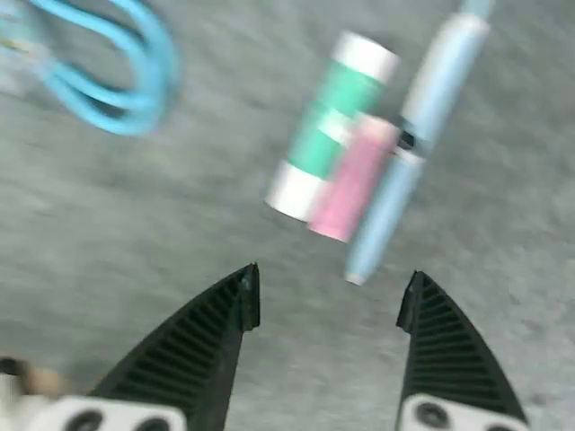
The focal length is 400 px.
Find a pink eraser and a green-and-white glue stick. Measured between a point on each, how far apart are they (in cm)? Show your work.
Pink eraser: at (346, 195), depth ≈ 18.8 cm
Green-and-white glue stick: at (364, 66), depth ≈ 17.0 cm
Difference across the image ≈ 5.3 cm
Depth difference = 18.8 - 17.0 = 1.8 cm
Straight-line distance = √(difference across the image² + depth difference²) = √(5.3² + 1.8²) = 5.6 cm
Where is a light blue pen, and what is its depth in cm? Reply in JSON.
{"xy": [455, 47], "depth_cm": 18.1}
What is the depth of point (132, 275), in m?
0.209
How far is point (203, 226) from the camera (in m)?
0.203
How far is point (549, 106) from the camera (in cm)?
19.5
